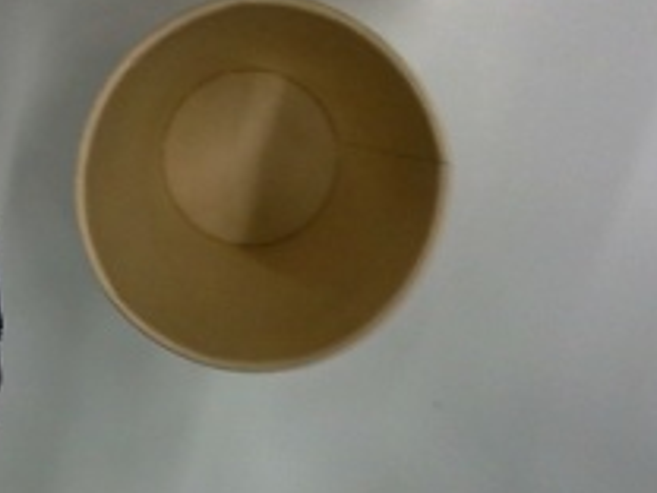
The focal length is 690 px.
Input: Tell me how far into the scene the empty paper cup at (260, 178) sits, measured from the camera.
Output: Depth: 20.7cm.
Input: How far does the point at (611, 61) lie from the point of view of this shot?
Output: The point at (611, 61) sits about 21.7cm away.
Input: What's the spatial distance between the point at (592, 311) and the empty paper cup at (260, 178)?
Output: About 11.8cm apart.
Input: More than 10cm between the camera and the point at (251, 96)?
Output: Yes
